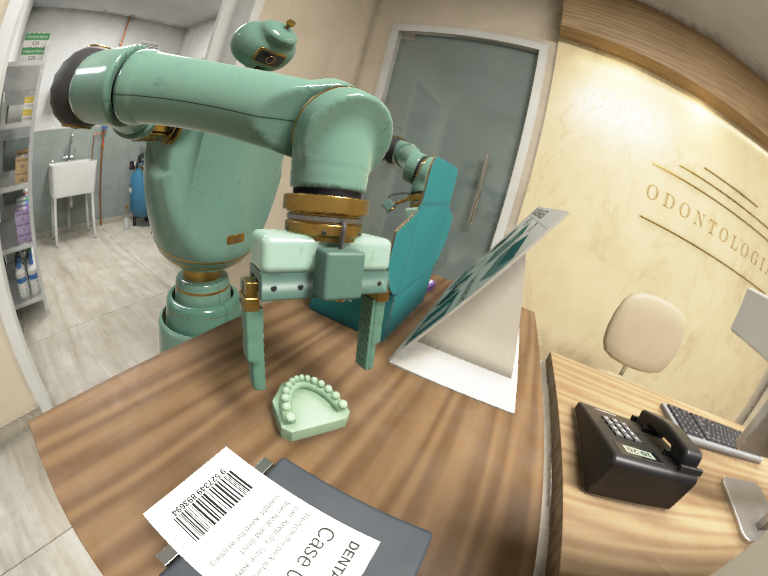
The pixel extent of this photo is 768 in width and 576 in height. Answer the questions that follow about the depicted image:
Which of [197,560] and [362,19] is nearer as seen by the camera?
[197,560]

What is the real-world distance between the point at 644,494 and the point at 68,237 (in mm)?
4453

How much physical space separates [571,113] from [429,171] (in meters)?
1.696

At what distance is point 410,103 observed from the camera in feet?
5.933

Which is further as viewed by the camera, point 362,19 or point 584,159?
point 362,19

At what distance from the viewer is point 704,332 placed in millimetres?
1256

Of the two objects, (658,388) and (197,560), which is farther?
(658,388)

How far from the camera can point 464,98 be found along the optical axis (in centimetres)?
165.9

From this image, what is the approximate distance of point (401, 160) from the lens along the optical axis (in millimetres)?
748

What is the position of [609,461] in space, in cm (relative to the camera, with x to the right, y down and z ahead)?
(28.1, 21.6, 26.1)

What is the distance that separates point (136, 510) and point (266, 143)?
12.34 inches

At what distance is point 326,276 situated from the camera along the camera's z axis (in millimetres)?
206

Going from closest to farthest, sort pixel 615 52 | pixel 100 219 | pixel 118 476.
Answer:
pixel 118 476 → pixel 615 52 → pixel 100 219

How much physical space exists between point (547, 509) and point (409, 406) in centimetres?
24.6

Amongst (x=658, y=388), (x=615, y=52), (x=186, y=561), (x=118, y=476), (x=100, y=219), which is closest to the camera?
(x=186, y=561)

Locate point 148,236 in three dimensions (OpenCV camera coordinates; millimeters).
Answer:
(-2620, -573, 2638)

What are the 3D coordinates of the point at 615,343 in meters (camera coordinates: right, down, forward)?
(1.075, 0.258, 1.109)

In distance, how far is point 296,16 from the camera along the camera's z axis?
1137 mm

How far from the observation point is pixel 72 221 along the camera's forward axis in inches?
87.09

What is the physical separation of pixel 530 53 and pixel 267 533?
7.539 ft

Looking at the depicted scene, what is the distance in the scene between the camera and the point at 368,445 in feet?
0.920

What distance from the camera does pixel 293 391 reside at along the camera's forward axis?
0.300m

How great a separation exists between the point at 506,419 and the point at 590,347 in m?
1.823
